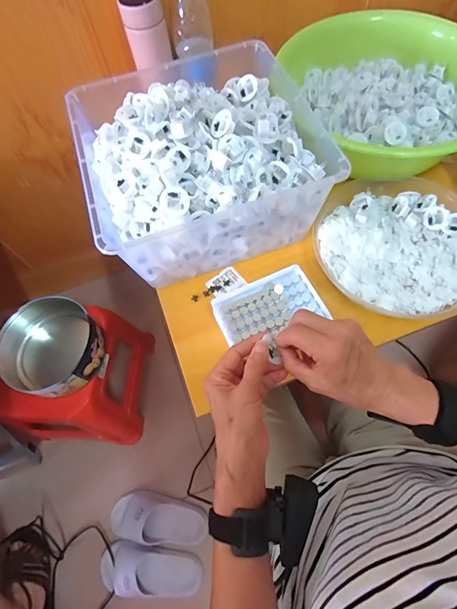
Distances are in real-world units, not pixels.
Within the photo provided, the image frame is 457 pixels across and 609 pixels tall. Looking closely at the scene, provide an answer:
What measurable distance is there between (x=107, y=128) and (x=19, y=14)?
0.779ft

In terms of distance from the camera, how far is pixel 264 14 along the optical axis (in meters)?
0.627

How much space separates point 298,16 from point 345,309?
0.574 meters

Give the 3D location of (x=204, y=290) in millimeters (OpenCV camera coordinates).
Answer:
(-35, -20, 497)

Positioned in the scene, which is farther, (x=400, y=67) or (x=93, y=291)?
(x=93, y=291)

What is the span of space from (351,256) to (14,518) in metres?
0.996

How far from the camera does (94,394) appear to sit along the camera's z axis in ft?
2.299

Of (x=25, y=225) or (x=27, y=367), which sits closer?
(x=27, y=367)

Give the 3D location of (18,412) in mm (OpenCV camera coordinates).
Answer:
(-413, 212, 669)

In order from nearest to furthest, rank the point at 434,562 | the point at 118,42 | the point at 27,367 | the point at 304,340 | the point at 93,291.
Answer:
the point at 434,562
the point at 304,340
the point at 118,42
the point at 27,367
the point at 93,291

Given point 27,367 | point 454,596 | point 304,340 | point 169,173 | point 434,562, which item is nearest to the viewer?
point 454,596

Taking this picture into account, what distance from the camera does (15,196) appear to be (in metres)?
0.753

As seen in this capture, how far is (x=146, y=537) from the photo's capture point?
2.514 feet

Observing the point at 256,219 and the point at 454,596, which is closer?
the point at 454,596

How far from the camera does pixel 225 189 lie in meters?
0.391

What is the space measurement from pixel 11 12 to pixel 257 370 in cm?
62.1

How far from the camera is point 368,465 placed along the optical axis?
1.324 feet

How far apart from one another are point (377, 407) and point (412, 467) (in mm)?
112

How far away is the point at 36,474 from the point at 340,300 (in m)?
0.921

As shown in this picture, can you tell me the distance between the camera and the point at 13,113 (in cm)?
60.6

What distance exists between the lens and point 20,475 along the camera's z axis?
0.898 meters

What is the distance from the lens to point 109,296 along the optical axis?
3.483 ft

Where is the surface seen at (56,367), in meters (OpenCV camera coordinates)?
(-0.385, 0.141, 0.761)
